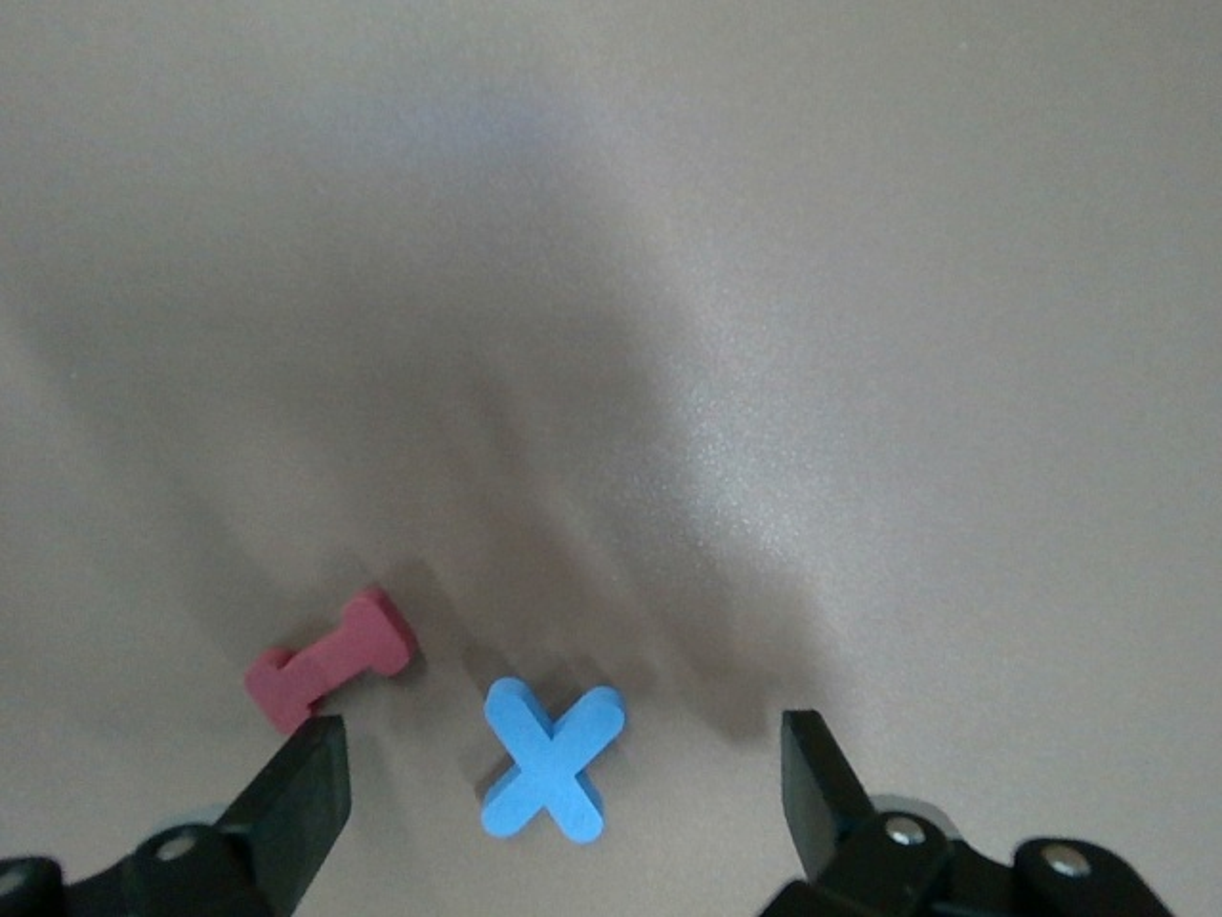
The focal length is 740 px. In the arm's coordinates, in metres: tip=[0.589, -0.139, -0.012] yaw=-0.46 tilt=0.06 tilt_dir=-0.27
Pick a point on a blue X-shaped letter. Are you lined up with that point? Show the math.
Blue X-shaped letter: pixel (554, 761)
Going straight down, the gripper lands at: (566, 730)
Offset right in the picture: about -0.002 m
Offset up in the picture: about 0.000 m
Picture right, in the arm's axes = (cos(yaw), sin(yaw)) = (cos(-0.46), sin(-0.46)) = (0.896, -0.444)
Picture up, in the arm's axes = (-sin(yaw), cos(yaw)) = (0.444, 0.896)
Move = offset right * picture right + offset up * picture up = -0.002 * (0.896, -0.444) + 0.000 * (0.444, 0.896) = (-0.002, 0.001) m
Target = tip + move = (0.589, -0.139) + (-0.002, 0.001) = (0.587, -0.138) m
Distance to move = sqrt((-0.002)^2 + 0.001^2) = 0.002 m
Lined up (within 0.02 m)? 0.002 < 0.02, so yes
